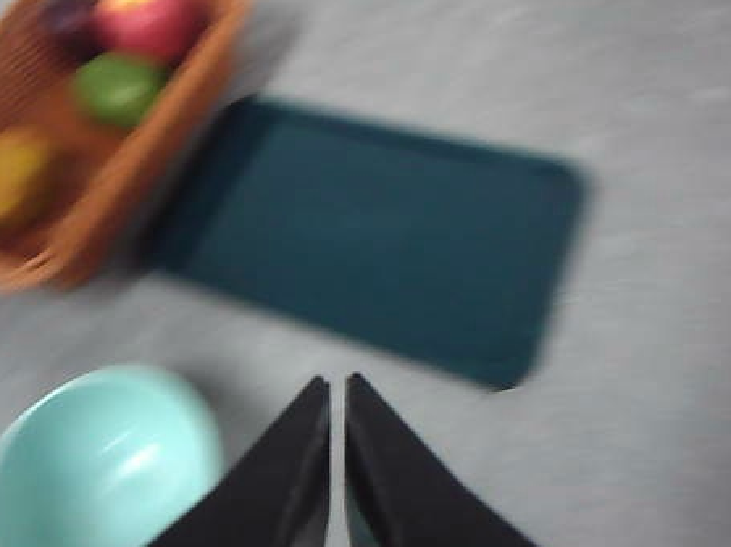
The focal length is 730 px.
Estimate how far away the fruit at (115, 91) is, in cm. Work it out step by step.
True size ≈ 5.1 cm
Opposite edges: (106, 123), (127, 55)
Size in pixels = √((127 - 106)² + (123 - 55)²) = 71 px
Depth = focal length × true size / size in pixels = 730 × 5.1 / 71 = 52.4 cm
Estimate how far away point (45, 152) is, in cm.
50.0
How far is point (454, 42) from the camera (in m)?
0.555
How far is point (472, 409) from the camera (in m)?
0.395
